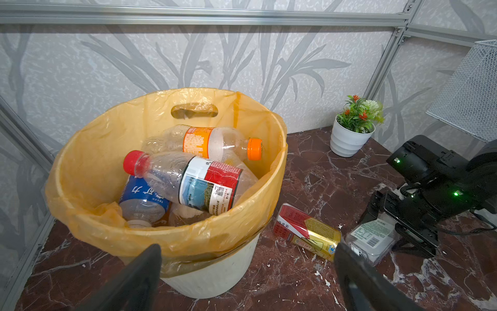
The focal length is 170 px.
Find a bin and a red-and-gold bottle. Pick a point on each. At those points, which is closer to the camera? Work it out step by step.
Bin: at (80, 150), depth ≈ 21.0 cm
Red-and-gold bottle: at (306, 234), depth ≈ 38.3 cm
Depths: 21.0 < 38.3
Closer: bin
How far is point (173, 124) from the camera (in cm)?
33.8
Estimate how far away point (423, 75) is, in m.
0.61
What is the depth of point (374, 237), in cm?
39.3
